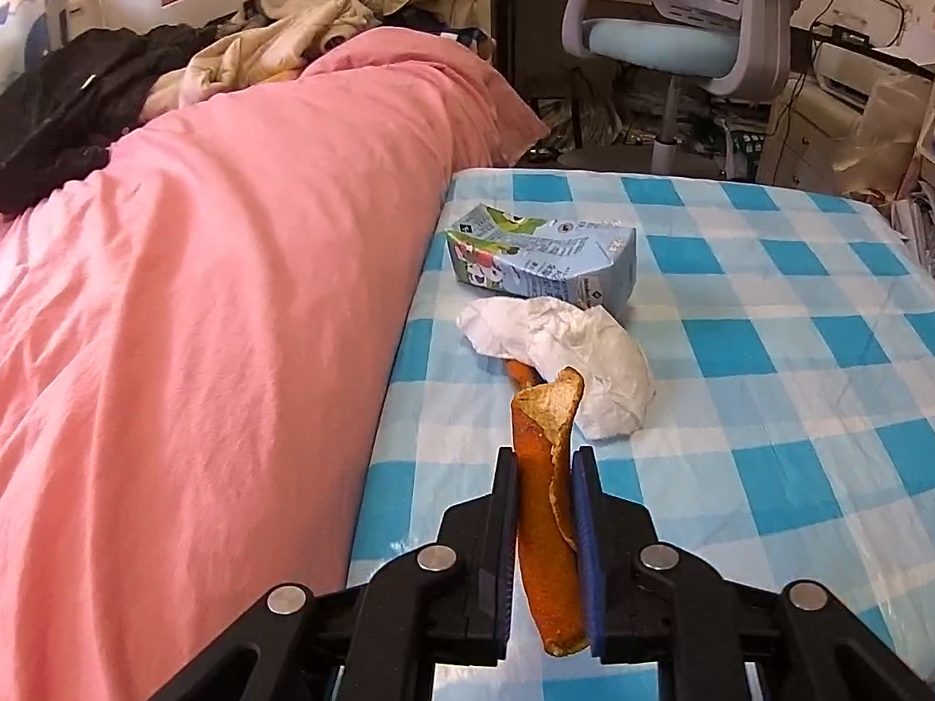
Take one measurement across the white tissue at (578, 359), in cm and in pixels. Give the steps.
Real span ≈ 10.6 cm
Edges: (500, 297), (645, 413)
Span in the image = √((645 − 500)² + (413 − 297)²) = 186 px
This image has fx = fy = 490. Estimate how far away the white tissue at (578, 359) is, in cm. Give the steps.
Depth = focal length × real span ÷ span in the image = 490 × 10.6 ÷ 186 = 27.9 cm
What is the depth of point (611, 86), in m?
1.548
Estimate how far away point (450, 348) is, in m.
0.300
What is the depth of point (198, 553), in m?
0.148
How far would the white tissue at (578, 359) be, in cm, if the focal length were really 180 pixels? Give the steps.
Depth = focal length × real span ÷ span in the image = 180 × 10.6 ÷ 186 = 10.3 cm
